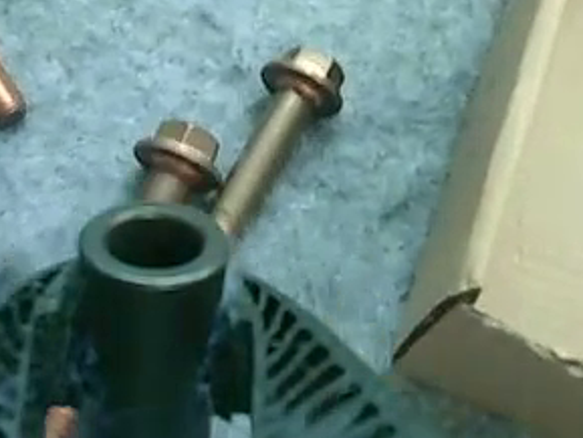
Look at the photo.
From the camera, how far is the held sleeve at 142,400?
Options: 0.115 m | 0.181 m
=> 0.115 m
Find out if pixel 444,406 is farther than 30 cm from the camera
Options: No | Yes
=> No
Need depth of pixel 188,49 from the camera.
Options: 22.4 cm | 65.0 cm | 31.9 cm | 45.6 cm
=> 22.4 cm
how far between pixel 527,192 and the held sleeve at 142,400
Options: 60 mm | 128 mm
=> 128 mm
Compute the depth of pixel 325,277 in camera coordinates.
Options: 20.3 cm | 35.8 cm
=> 20.3 cm
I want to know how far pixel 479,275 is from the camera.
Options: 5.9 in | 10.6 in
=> 5.9 in
